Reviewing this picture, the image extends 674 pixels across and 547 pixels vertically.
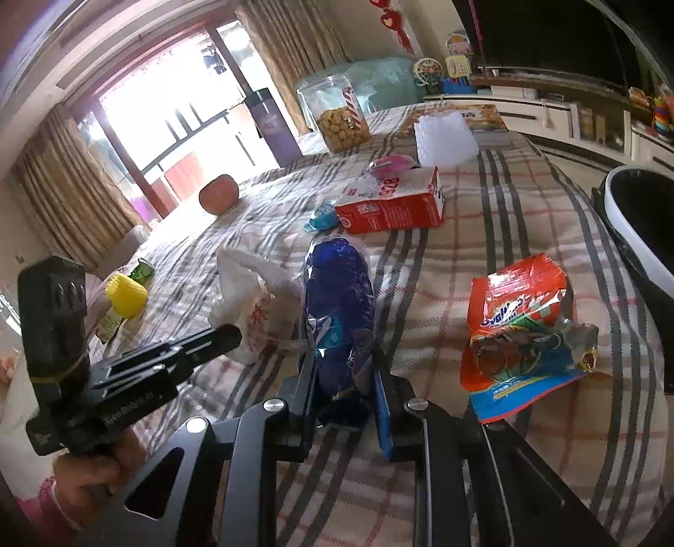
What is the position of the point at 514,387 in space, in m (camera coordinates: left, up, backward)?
(-0.067, -0.038, -0.079)

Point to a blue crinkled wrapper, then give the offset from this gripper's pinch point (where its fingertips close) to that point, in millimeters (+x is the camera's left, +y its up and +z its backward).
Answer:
[339,303], offset (2, 30, 10)

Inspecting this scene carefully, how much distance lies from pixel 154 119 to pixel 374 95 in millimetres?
3040

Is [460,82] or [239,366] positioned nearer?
[239,366]

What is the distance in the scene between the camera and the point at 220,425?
0.071m

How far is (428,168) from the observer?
0.620 feet

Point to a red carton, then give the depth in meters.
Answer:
(392, 206), 0.190 meters

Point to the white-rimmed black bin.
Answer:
[640,219]

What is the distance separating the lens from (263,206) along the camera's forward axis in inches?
14.82

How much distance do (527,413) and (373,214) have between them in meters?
0.176

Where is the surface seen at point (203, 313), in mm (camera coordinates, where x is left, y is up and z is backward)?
(151, -27, -255)

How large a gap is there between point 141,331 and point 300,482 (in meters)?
0.348

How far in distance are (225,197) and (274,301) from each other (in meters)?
0.421

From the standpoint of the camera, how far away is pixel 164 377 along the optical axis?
0.107 meters

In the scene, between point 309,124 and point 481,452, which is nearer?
point 481,452

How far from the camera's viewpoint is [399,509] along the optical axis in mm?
82

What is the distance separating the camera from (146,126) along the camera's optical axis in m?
2.238

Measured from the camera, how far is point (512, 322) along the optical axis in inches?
3.37

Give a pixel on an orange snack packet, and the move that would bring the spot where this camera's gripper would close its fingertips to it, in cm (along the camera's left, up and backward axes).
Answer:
(520, 333), offset (-6.9, 1.9, 4.7)

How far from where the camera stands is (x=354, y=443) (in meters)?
0.112

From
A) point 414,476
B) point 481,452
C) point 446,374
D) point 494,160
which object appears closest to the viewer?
point 481,452
